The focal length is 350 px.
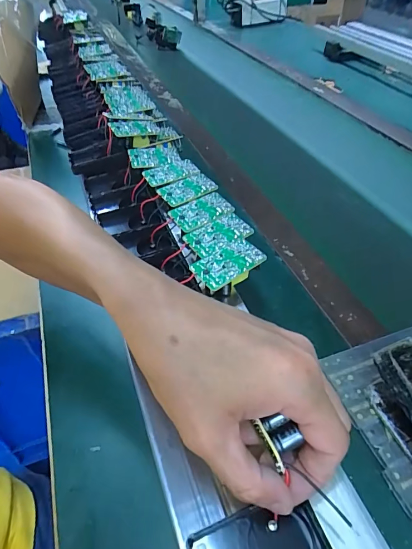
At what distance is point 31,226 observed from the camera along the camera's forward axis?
0.259 metres

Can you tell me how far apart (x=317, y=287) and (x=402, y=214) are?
31.6 centimetres

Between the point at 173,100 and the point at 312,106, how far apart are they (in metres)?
0.347

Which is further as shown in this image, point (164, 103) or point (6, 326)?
point (164, 103)

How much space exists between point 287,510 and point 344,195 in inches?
20.34

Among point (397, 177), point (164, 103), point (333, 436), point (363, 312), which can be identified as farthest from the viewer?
point (164, 103)

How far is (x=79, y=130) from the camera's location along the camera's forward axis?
523mm

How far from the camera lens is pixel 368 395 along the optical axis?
30.9 centimetres

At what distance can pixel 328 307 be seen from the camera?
0.397 meters

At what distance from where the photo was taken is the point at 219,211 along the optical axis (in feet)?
1.235

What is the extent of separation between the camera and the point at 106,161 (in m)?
0.453

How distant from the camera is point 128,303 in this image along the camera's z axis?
193 millimetres

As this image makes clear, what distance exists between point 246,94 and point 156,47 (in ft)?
1.016

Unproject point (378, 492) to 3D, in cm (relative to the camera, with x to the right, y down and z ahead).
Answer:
(13.4, 16.9, 27.5)

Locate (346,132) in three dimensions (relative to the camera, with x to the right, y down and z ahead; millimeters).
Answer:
(305, -309, 772)

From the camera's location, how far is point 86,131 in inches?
20.26

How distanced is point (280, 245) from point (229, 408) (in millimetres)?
318

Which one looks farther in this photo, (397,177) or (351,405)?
(397,177)

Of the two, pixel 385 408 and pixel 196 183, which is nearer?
pixel 385 408

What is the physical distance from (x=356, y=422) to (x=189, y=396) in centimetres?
19.4

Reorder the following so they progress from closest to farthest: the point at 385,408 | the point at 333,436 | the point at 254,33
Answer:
the point at 333,436, the point at 385,408, the point at 254,33

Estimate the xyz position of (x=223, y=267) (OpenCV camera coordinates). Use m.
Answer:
(0.016, -0.006, 0.318)

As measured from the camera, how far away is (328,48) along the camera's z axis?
1.019 m
